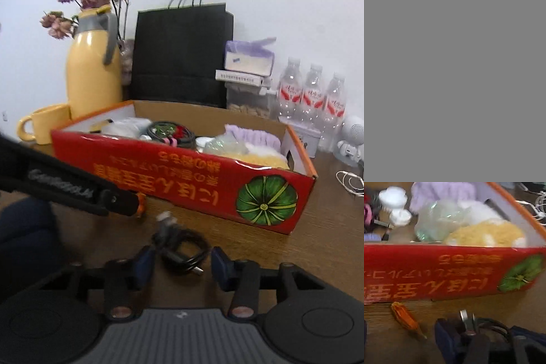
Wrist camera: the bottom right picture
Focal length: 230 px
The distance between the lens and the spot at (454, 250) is 6.5 in.
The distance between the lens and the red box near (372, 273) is 5.9 in.
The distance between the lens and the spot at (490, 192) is 12.7 in.
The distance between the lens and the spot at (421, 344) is 7.0 in.
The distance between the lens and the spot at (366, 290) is 6.4 in.
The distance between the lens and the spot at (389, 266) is 5.9 in.
